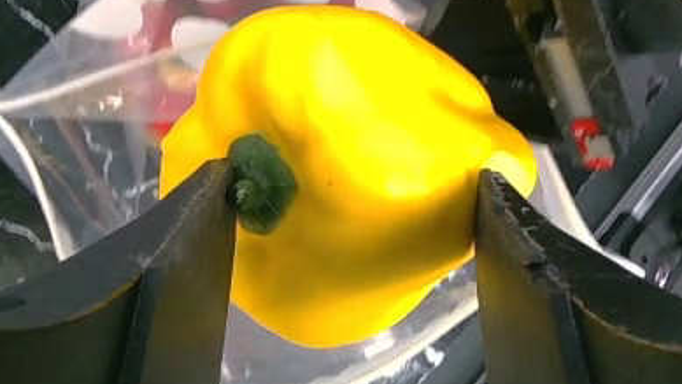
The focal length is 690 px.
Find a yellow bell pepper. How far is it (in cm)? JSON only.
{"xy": [355, 132], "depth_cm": 13.9}
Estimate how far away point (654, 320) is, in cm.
6.9
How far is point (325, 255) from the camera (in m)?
0.142
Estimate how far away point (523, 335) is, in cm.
10.3
